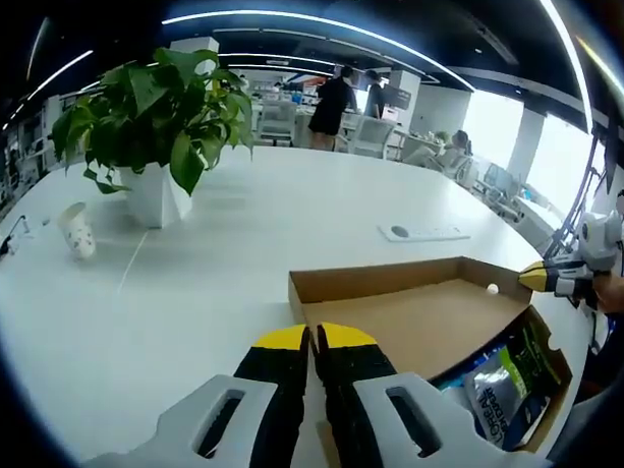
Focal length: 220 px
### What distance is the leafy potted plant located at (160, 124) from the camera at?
19.8 centimetres, roughly.

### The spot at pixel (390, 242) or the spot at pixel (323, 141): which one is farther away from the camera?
The spot at pixel (323, 141) is further.

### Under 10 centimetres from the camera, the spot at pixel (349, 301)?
no

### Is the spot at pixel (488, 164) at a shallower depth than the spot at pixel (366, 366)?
no

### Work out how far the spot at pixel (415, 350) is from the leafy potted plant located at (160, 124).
Close to 37.3 centimetres.

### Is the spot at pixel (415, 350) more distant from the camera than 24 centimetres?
no

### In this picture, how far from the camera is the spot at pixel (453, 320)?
Somewhere near 18.1 centimetres.

